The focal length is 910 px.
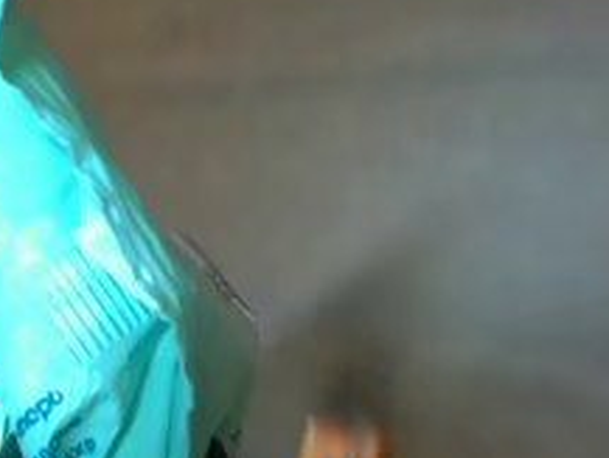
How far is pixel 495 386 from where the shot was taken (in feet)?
1.165

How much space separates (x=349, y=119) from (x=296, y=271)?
6.5 cm

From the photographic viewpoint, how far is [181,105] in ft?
1.279

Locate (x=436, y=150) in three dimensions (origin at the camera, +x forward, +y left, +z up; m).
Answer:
(0.369, -0.049, 0.031)

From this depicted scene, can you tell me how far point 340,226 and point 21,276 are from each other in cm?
29.6

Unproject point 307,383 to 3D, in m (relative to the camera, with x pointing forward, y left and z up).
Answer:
(0.366, 0.001, -0.059)

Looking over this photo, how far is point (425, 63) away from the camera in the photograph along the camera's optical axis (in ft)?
1.228

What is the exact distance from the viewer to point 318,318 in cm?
36.9

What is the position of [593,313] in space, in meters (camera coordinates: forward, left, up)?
(0.353, -0.100, -0.029)

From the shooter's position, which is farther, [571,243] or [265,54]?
[265,54]

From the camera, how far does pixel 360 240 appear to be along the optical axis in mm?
370

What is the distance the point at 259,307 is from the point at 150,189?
0.069 meters

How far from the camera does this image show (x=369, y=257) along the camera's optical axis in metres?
0.368

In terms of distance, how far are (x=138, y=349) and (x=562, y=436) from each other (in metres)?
0.296

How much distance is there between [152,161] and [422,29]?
0.124m

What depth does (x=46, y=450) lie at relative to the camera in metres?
0.074

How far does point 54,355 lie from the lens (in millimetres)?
77

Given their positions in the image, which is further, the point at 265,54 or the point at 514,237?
the point at 265,54

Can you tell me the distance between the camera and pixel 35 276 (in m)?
0.079
